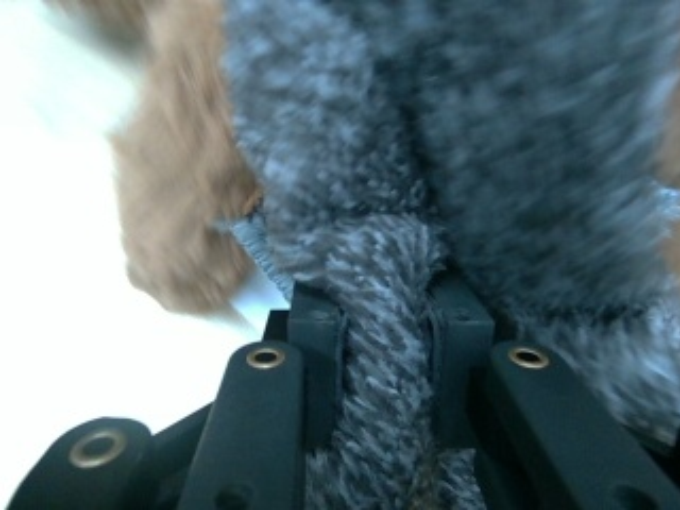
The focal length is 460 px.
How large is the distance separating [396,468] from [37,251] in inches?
5.96

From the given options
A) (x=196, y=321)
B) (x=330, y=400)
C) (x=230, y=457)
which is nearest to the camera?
(x=230, y=457)

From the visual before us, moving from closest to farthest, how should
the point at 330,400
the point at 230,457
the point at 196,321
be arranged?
1. the point at 230,457
2. the point at 330,400
3. the point at 196,321

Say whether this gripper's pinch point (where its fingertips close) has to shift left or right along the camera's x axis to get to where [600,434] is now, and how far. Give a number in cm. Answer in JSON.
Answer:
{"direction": "right", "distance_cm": 2.5}

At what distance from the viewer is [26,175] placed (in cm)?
17.2

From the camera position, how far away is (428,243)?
0.087 meters

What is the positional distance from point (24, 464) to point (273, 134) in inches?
5.47

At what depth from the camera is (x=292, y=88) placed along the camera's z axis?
0.079 m

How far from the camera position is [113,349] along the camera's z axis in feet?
0.501

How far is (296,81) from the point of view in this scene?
0.078 meters

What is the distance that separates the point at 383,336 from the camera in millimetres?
78

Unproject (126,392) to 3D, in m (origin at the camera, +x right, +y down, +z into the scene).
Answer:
(-0.070, 0.045, 0.149)

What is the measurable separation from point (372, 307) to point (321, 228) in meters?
0.017

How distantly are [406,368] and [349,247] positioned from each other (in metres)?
0.023

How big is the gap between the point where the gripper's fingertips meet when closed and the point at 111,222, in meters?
0.106

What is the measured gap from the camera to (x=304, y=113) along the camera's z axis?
7.9 cm

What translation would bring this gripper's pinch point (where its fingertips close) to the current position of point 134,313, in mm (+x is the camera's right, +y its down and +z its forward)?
(-77, 14, 44)

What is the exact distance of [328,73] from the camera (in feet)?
0.253

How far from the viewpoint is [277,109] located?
8.0 cm

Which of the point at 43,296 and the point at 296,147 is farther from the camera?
the point at 43,296

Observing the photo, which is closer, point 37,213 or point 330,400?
point 330,400

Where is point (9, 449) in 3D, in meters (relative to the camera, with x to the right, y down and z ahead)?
(-0.106, 0.062, 0.145)

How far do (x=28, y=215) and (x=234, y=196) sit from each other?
0.394 ft

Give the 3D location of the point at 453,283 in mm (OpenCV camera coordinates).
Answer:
(21, 5, 87)

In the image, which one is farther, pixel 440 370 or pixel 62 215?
pixel 62 215

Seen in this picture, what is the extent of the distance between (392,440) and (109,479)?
0.140ft

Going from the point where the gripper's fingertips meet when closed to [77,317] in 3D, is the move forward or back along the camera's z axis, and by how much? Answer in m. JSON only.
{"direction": "forward", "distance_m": 0.044}
